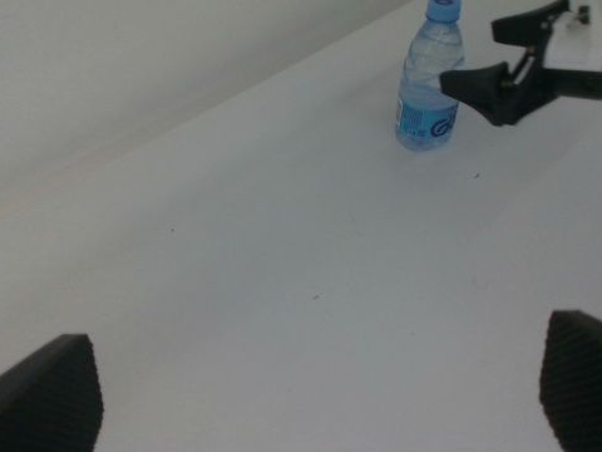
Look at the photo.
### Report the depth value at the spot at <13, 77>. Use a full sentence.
Along the camera's viewing axis, the spot at <13, 77> is 57.1 cm out.

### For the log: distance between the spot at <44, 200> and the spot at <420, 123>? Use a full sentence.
The spot at <420, 123> lies at a distance from the spot at <44, 200> of about 41.8 cm.

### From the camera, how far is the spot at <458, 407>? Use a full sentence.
The range from the camera to the spot at <458, 407> is 44.4 cm.

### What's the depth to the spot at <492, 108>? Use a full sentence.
The range from the camera to the spot at <492, 108> is 51.0 cm.

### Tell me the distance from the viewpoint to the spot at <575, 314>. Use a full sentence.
In camera coordinates, the spot at <575, 314> has a depth of 11.3 cm.

